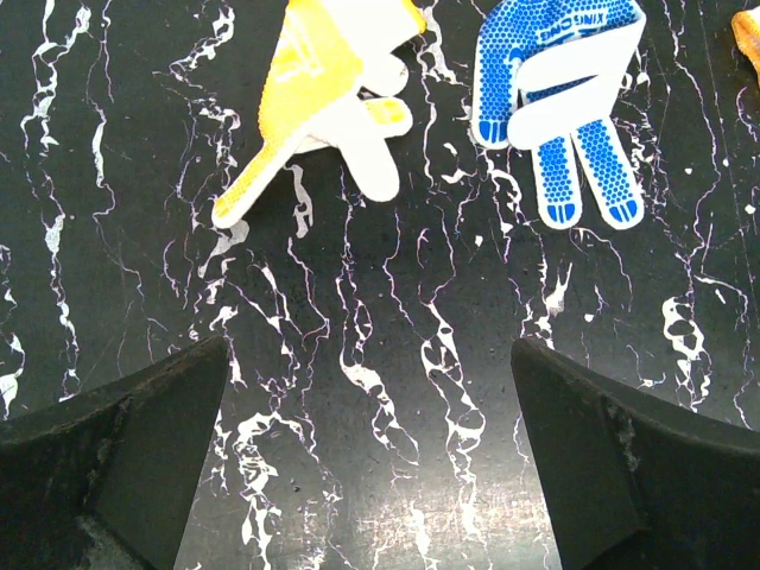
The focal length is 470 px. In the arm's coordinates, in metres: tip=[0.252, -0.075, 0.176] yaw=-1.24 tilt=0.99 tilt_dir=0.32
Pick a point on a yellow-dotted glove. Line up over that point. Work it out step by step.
Yellow-dotted glove: pixel (336, 44)
Where the gripper would land: (367, 346)
Gap right in the picture: about -0.021 m
Gap up in the picture: about 0.198 m
Picture right, in the arm's axes = (cos(yaw), sin(yaw)) = (cos(-1.24), sin(-1.24)) = (0.325, -0.946)
Picture up, in the arm's axes = (-sin(yaw), cos(yaw)) = (0.946, 0.325)
Move = gap right * picture right + gap up * picture up = -0.021 * (0.325, -0.946) + 0.198 * (0.946, 0.325) = (0.180, 0.084) m
New position = tip + move = (0.252, -0.075) + (0.180, 0.084) = (0.432, 0.009) m
Length of the move = sqrt(0.180^2 + 0.084^2) = 0.199 m
Lined up already (within 0.02 m)? 0.199 >= 0.02, so no
